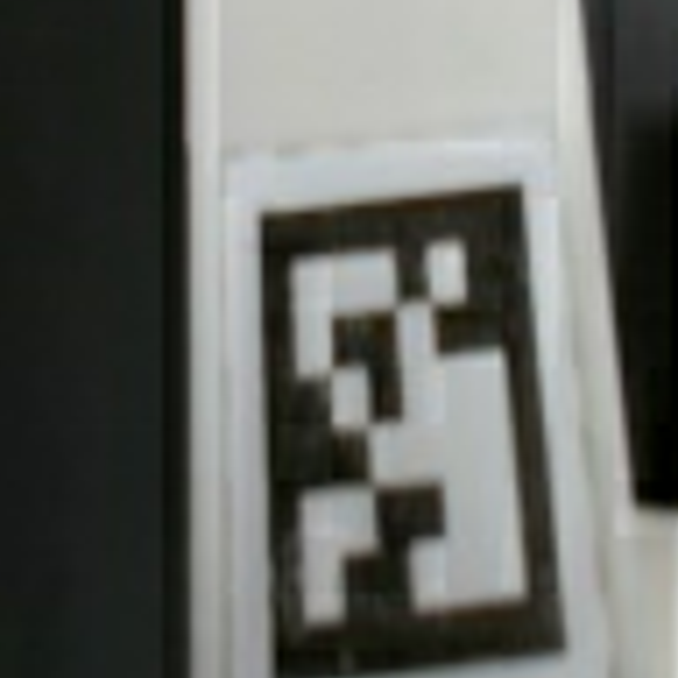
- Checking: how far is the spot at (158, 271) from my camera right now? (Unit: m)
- approx. 0.198 metres
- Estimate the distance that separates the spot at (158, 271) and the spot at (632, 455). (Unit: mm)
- approx. 88 millimetres
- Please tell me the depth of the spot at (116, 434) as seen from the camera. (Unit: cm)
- approx. 19.7 centimetres
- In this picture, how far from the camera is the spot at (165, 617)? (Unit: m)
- approx. 0.197 metres
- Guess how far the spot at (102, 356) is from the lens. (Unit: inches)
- approx. 7.7 inches
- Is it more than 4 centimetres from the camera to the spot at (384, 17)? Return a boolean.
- true
